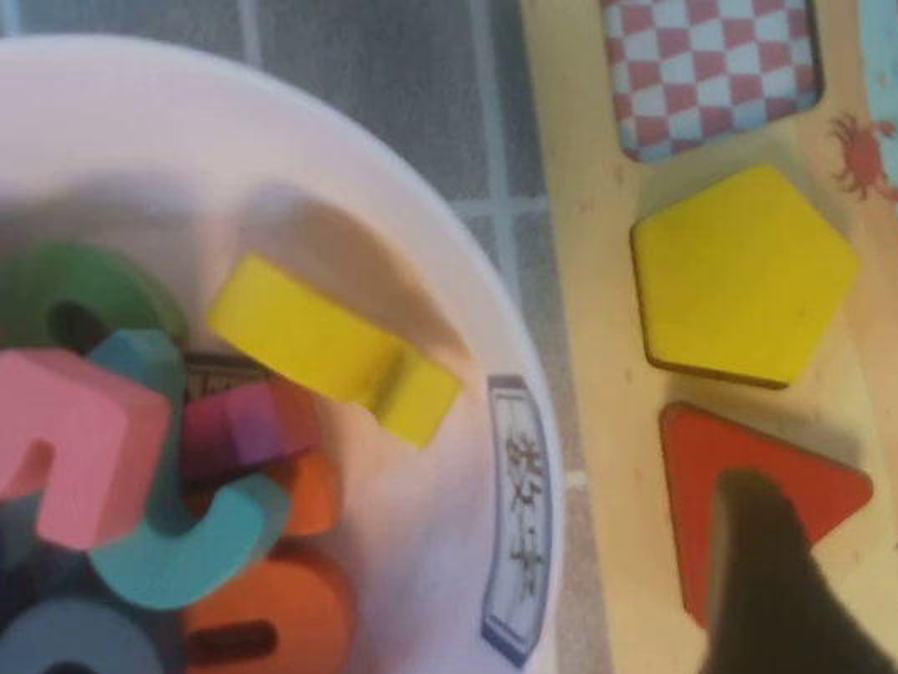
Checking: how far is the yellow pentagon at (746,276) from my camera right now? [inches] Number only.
6.5
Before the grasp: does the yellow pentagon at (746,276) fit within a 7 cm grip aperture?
Yes
